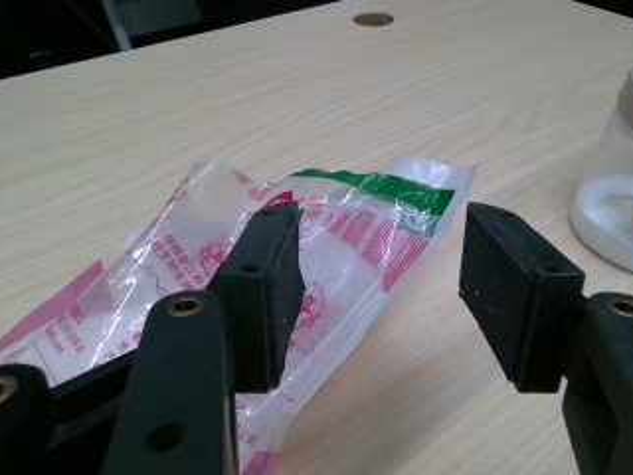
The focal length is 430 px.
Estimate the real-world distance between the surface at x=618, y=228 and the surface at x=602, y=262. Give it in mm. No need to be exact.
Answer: approx. 22 mm
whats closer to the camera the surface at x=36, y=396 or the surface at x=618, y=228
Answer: the surface at x=36, y=396
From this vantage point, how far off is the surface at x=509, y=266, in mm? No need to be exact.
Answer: approx. 81 mm
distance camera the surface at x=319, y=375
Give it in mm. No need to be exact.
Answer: approx. 142 mm
